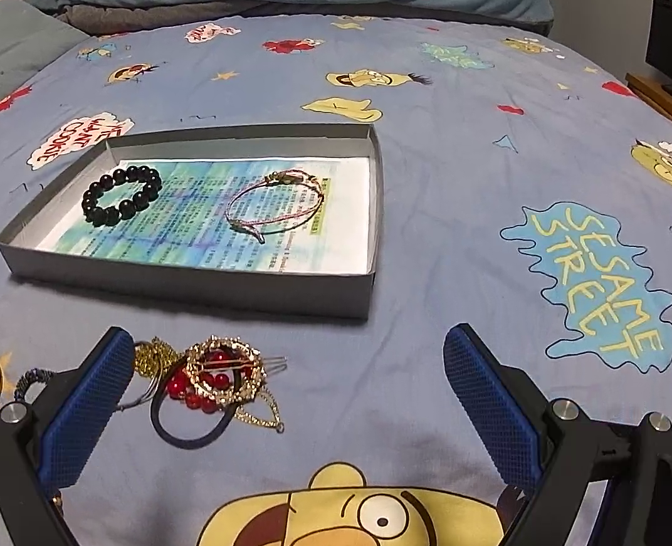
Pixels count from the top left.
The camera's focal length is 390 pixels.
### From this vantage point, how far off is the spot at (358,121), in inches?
16.2 in

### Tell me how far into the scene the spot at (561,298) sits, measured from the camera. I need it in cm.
23.2 cm

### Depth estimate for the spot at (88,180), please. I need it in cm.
33.3 cm

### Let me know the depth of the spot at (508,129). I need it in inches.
15.9 in

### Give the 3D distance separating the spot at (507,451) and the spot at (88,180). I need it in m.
0.414 m

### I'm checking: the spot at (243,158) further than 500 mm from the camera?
no

